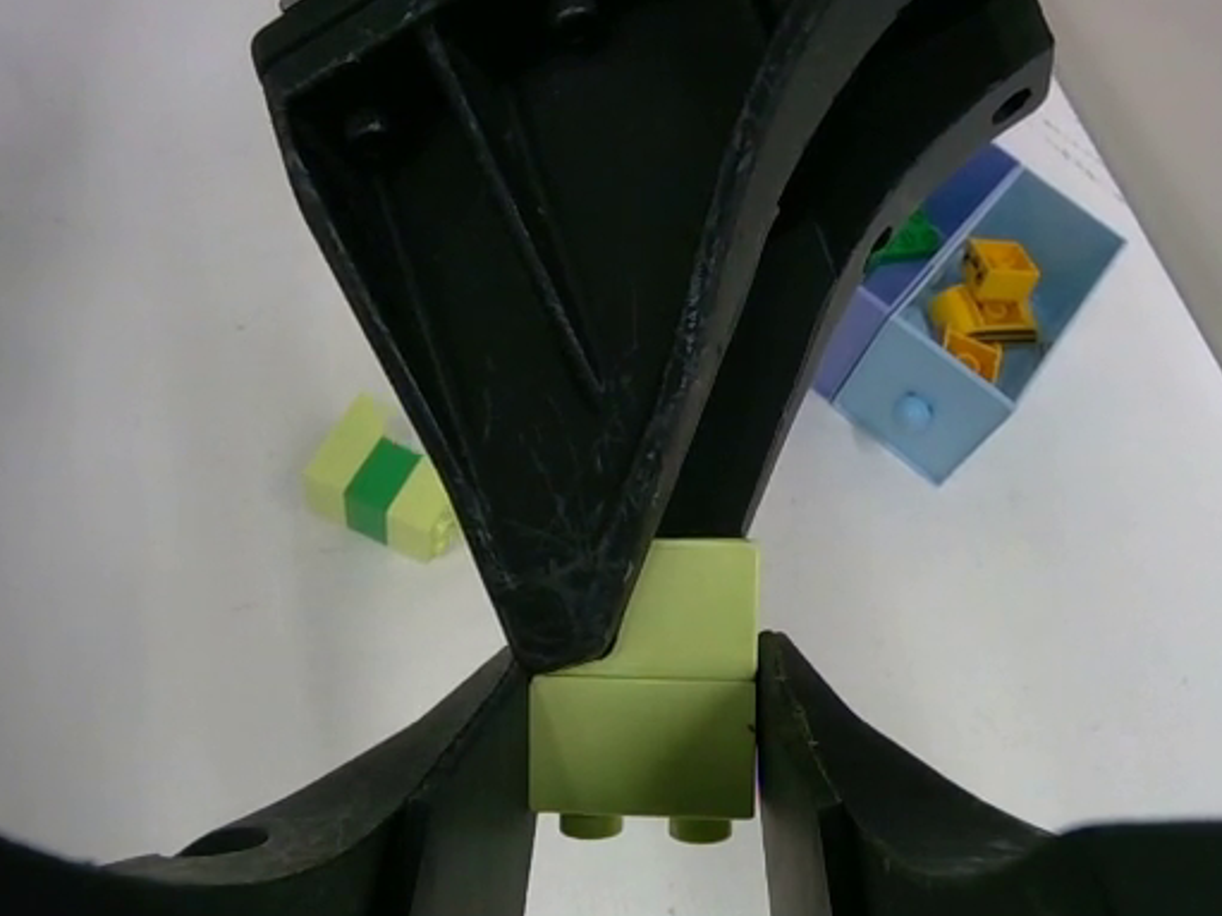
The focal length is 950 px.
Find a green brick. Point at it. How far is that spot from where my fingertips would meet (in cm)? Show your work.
Where the fingertips would meet: pixel (650, 660), depth ≈ 14.9 cm
Green brick: pixel (388, 465), depth ≈ 39.4 cm
Ahead = object depth - fingertip depth = 39.4 - 14.9 = 24.5 cm
Right of the fingertips ≈ -11.8 cm
Down from the fingertips ≈ -5.0 cm
Straight-line distance = √(ahead² + right² + down²) = √(24.5² + (-11.8)² + (-5.0)²) = 27.6 cm
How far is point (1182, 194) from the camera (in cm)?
66.1
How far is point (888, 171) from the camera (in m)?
0.154
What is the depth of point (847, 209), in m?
0.155
